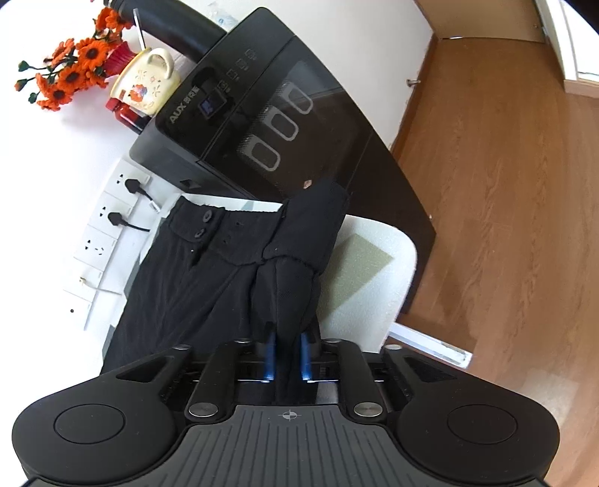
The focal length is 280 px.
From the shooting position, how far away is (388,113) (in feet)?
3.568

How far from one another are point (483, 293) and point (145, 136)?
943mm

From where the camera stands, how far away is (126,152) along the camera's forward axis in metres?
0.538

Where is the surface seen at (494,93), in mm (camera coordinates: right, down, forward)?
(989, -796, 881)

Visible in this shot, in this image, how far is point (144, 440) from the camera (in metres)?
0.043

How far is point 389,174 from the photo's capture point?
0.648 metres

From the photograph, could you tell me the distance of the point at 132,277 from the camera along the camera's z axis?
0.562m

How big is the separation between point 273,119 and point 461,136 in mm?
996

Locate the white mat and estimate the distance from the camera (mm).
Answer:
[374,262], 168 mm

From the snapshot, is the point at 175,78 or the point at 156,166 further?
the point at 156,166

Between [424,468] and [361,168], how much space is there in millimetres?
609

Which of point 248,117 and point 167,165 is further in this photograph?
point 167,165

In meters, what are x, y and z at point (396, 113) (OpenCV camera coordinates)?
(0.516, -0.691, 1.120)

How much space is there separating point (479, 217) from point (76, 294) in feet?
4.035

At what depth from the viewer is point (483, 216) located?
2.612 ft

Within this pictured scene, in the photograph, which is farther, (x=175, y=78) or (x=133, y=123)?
(x=133, y=123)

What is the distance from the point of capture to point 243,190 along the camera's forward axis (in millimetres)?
411

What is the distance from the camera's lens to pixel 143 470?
36mm
